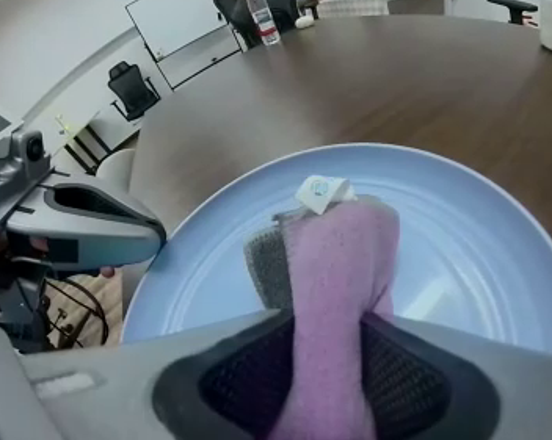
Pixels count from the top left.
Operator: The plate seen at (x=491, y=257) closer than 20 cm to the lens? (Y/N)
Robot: Y
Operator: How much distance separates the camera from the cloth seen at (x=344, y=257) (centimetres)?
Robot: 10.3 cm
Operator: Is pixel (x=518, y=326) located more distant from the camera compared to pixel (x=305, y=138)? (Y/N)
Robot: N
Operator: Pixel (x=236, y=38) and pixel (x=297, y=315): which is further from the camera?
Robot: pixel (x=236, y=38)
